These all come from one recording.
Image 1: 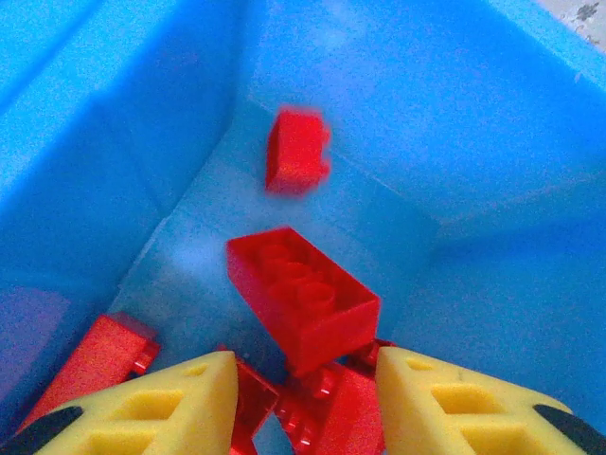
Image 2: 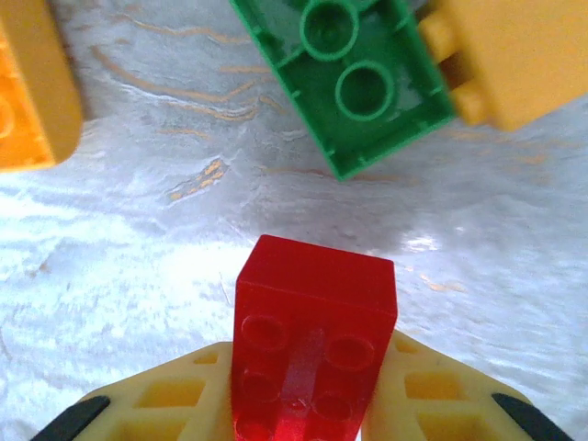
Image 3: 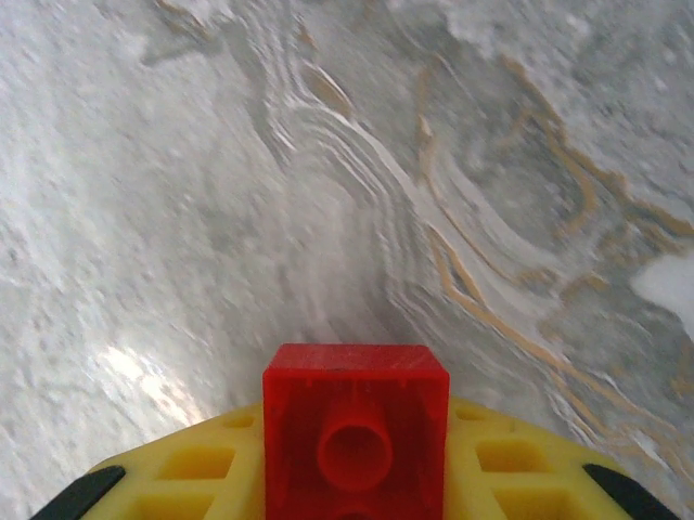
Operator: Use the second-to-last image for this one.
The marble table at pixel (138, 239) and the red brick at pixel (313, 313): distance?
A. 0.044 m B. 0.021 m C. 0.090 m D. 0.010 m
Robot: C
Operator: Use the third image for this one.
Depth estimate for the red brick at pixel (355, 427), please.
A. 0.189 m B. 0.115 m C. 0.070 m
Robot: C
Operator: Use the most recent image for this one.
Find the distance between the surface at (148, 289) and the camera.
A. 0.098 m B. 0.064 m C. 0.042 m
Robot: A
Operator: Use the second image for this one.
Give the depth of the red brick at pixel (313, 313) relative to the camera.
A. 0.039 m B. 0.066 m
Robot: B
